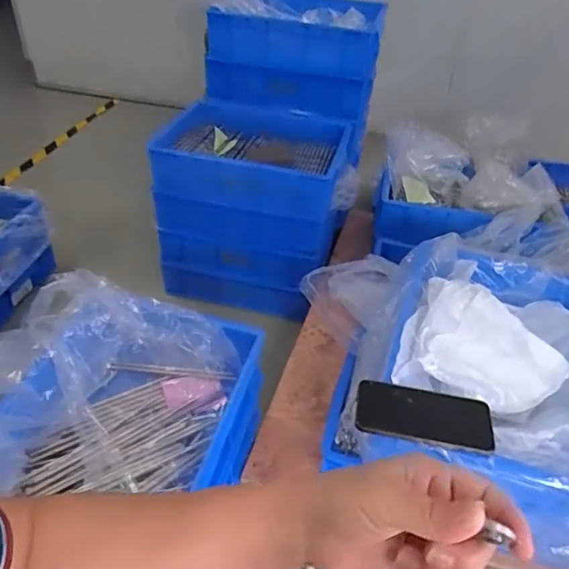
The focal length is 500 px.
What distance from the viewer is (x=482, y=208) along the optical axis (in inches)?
44.13

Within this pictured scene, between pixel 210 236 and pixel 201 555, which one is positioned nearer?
pixel 201 555

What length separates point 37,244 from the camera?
125.0 cm

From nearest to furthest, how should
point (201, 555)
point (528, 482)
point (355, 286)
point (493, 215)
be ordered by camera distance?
point (201, 555)
point (528, 482)
point (355, 286)
point (493, 215)

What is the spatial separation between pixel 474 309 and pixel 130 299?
0.53 m

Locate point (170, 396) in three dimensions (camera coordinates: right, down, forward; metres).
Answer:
(-0.178, 0.176, 0.790)

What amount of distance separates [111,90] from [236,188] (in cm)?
188.6

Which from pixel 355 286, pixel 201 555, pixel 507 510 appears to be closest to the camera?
pixel 507 510

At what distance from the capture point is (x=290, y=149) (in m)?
1.16

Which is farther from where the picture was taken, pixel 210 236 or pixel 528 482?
pixel 210 236

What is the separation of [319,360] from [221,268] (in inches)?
14.11

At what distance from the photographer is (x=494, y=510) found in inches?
11.54

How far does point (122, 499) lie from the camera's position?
352mm

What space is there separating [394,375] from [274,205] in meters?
0.55

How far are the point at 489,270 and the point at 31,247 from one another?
41.24 inches

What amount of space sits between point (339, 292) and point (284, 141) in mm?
418

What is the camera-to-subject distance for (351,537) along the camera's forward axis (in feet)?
0.98

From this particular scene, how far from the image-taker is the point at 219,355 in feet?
2.70

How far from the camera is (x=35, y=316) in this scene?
0.84 m

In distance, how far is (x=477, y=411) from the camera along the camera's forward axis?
61.2 centimetres

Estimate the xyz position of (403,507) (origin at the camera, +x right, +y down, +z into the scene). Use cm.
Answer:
(6.9, 12.9, 29.2)

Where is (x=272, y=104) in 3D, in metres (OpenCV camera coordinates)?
(-0.031, -0.475, 1.330)

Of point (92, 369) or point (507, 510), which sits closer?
point (507, 510)
